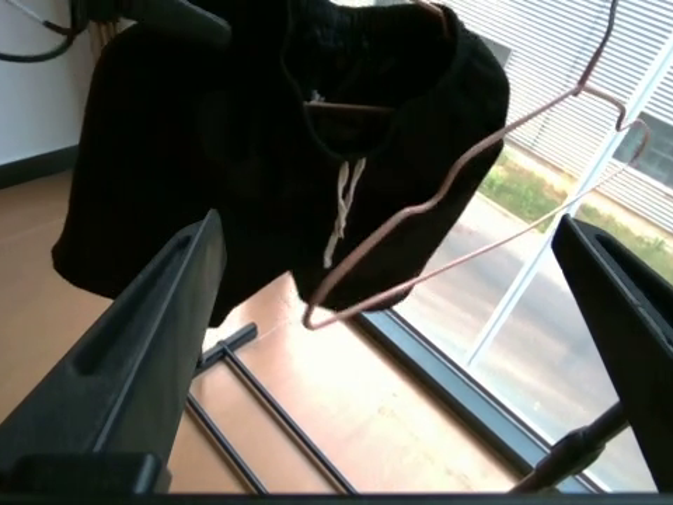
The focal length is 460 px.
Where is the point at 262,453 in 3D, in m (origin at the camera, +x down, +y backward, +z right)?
(0.497, -1.113, -0.181)

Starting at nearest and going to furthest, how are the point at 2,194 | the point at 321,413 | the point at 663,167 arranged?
the point at 663,167 < the point at 321,413 < the point at 2,194

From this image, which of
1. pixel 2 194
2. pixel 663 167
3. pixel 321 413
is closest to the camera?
pixel 663 167

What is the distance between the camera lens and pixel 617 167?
909 millimetres

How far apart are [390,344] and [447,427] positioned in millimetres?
283

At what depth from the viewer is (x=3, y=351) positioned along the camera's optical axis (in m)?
1.25

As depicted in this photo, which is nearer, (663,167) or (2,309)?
(663,167)

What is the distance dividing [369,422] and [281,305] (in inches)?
17.74

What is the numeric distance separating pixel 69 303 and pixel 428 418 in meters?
1.11

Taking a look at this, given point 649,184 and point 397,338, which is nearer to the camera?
point 649,184

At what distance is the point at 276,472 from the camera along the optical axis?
1090 mm

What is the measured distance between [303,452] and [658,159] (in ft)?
3.36

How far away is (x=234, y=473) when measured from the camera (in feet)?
3.53

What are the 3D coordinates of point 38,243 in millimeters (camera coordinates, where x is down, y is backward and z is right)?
(-30, -1520, -986)

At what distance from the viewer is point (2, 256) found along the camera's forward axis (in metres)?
1.47

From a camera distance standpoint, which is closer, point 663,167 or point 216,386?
point 663,167

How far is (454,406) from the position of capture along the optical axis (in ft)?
4.12

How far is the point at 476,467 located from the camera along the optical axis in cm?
114.9

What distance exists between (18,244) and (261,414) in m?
1.01

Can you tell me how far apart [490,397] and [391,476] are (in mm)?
366

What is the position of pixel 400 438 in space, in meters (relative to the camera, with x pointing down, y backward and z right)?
(0.492, -1.181, 0.169)

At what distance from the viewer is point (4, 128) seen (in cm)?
170.1

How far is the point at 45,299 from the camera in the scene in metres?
1.38
